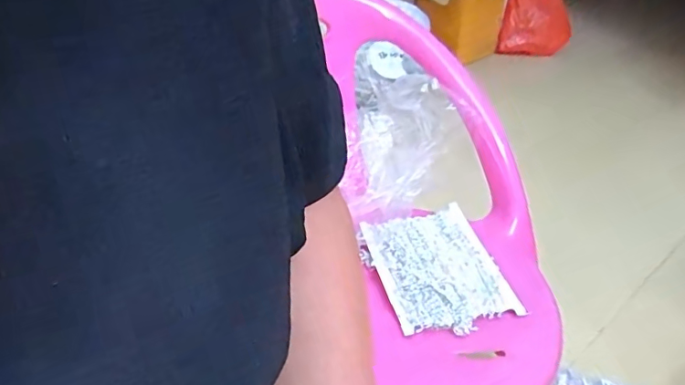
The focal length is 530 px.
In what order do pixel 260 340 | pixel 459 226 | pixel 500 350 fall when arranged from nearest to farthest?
pixel 260 340
pixel 500 350
pixel 459 226

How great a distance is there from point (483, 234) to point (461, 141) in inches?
5.47

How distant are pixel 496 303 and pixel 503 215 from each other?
16.3 cm

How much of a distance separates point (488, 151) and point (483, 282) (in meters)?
0.20

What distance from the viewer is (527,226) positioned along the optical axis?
2.389 ft

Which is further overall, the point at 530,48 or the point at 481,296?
the point at 530,48

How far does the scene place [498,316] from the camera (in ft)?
2.00

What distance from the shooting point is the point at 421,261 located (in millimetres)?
675

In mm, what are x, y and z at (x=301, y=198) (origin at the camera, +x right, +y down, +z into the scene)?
(-20, 3, 256)

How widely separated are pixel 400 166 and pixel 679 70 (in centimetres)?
179.7

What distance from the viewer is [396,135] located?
77.4cm

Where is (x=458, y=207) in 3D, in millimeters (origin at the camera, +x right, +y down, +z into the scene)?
(167, 22, 763)

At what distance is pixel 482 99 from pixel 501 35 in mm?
1406

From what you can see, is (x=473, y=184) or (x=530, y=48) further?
(x=530, y=48)

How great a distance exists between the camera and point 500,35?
2015 mm

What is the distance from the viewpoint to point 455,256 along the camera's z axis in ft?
2.23

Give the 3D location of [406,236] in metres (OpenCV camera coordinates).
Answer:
(0.087, 0.060, 0.713)

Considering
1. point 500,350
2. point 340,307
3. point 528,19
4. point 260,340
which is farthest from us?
point 528,19

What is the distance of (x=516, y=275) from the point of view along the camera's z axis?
71.9 centimetres

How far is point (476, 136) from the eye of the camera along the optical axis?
2.498 ft

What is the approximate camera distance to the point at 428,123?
2.386 feet

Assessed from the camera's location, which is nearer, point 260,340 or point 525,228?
point 260,340

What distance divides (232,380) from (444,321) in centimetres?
44.2
